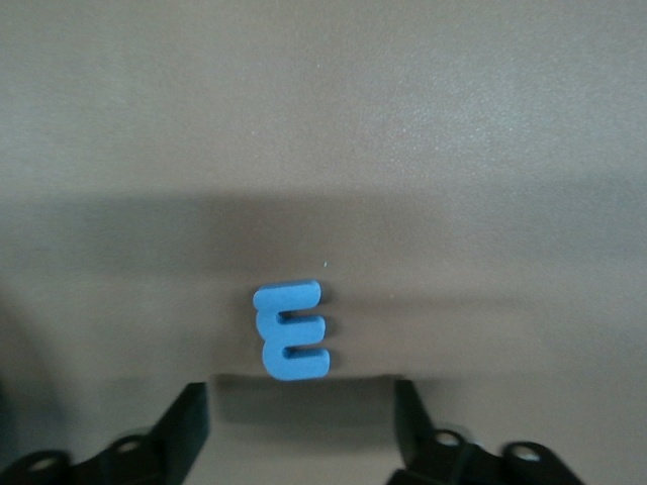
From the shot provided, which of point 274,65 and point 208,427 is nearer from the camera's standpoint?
point 274,65

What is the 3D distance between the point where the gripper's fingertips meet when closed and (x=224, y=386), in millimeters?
32

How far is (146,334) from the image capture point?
0.153 m

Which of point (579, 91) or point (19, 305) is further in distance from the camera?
point (19, 305)

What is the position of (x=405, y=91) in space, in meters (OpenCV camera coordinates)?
(0.027, -0.053, 0.133)

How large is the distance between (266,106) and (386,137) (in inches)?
1.70

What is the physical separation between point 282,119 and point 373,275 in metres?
0.064

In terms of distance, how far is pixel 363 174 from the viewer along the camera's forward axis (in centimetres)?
13.9

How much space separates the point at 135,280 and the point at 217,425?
6.7 centimetres

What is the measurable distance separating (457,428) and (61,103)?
19.2cm

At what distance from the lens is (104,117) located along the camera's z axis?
0.139m

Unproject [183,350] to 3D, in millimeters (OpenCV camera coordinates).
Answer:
(-56, 41, 153)

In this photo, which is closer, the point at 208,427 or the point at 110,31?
the point at 110,31

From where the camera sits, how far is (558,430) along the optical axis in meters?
0.153

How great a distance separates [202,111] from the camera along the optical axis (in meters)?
0.137

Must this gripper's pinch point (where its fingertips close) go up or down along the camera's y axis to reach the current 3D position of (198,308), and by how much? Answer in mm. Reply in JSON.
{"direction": "up", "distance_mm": 39}

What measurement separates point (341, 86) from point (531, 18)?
0.215 ft

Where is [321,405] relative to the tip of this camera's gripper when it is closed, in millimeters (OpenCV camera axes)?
(8, 1, -9)

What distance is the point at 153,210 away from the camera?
144 millimetres

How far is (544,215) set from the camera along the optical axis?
0.139 metres

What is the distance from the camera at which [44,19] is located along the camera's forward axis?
0.134 meters

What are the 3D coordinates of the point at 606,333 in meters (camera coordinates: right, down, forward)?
(0.105, 0.033, 0.145)

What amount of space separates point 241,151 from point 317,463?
0.128 meters

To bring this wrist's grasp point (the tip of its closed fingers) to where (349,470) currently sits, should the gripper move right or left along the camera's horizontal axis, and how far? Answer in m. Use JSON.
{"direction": "right", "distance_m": 0.020}

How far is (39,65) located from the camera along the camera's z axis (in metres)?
0.136
